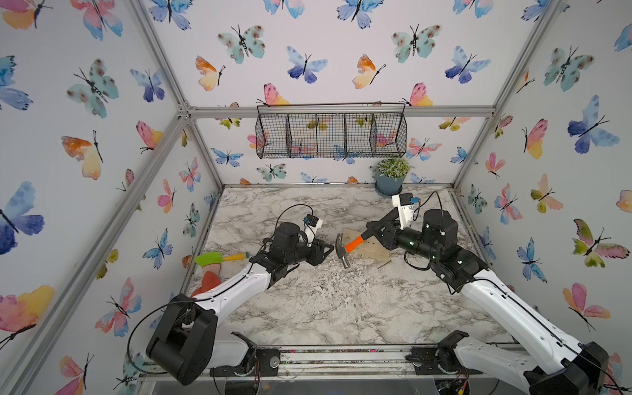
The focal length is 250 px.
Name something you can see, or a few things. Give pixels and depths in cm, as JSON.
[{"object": "green spatula yellow handle", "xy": [205, 259], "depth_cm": 99.1}, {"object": "blue pot green plant", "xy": [389, 173], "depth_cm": 109.8}]
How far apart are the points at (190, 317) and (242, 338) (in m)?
0.24
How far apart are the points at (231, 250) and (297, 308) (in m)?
0.36
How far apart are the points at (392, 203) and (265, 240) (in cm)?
35.2
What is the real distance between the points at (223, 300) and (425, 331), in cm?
66.5
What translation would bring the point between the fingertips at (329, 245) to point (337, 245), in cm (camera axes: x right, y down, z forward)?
2.5, -0.8, -5.3
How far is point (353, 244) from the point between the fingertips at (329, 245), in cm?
11.9
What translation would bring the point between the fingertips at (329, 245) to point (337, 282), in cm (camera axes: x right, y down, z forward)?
3.3, 15.1, 8.6
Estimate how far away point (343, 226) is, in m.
1.08
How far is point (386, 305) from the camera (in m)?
0.87
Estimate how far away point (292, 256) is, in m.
0.70
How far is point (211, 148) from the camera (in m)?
1.11
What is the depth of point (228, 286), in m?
0.51
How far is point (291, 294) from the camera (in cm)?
89.5
